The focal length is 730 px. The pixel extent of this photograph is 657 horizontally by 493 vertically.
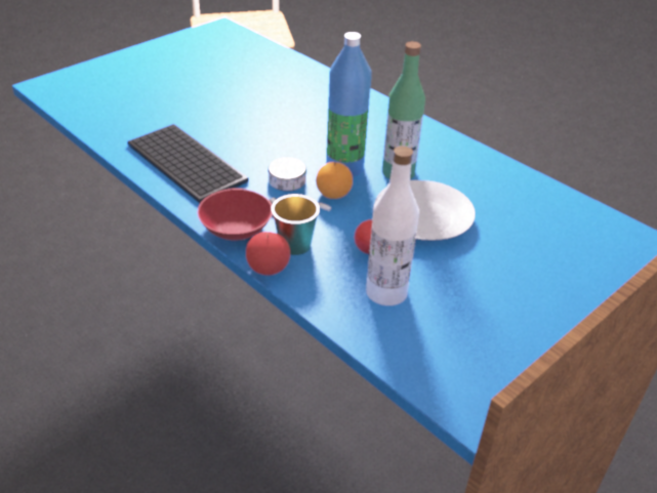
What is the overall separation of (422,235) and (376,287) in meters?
0.217

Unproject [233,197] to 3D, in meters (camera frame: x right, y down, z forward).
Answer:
(-0.197, -0.102, 1.506)

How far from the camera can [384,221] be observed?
47.54 inches

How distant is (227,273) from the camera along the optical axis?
2754mm

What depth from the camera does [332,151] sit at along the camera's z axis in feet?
5.249

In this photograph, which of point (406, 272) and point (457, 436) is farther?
point (406, 272)

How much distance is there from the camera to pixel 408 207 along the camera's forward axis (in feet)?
3.934

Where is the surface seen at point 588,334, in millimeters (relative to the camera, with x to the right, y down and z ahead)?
(385, 130, 1096)

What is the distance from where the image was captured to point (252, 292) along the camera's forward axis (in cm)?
267.7

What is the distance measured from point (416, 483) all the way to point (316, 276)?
98.9 cm

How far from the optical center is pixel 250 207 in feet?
4.934

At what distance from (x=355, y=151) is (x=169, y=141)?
0.440 meters

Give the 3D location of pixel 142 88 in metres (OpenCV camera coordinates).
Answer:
(-0.491, -0.418, 1.921)

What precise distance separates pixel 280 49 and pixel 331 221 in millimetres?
825

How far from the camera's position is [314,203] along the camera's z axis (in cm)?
140.5

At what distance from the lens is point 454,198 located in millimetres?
1554

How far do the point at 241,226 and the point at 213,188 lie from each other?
0.132 m

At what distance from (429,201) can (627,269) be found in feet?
1.340

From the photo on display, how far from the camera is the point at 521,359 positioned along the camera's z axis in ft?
4.046
